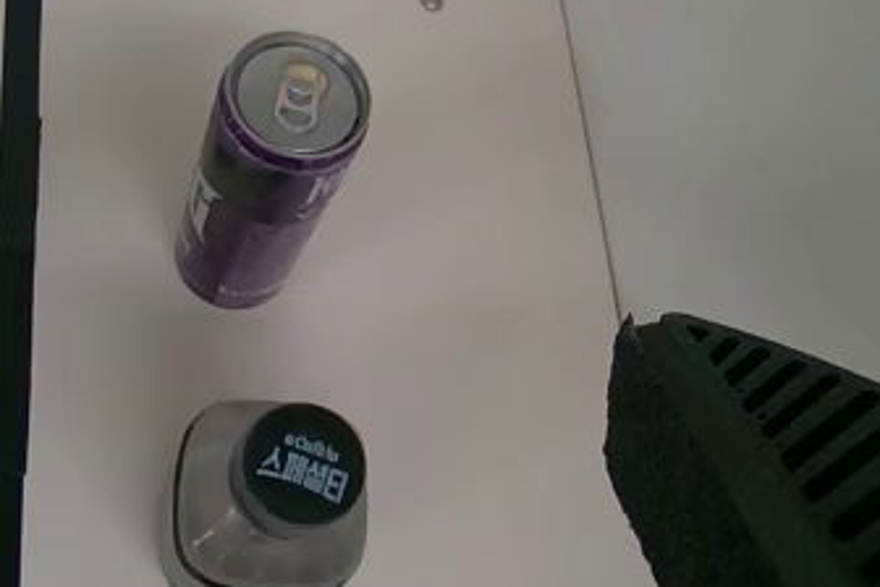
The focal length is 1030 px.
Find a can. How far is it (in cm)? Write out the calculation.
Pixel: (292, 106)
Endpoints: (205, 140), (327, 201)
Apparent size = sqrt((327 - 205)^2 + (201 - 140)^2) = 136 px
Actual size ≈ 5.2 cm
Distance from the camera = focal length * actual size / apparent size = 1030 * 5.2 / 136 = 39.4 cm
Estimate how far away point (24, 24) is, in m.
0.531
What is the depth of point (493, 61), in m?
0.597
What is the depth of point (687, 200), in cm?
50.6
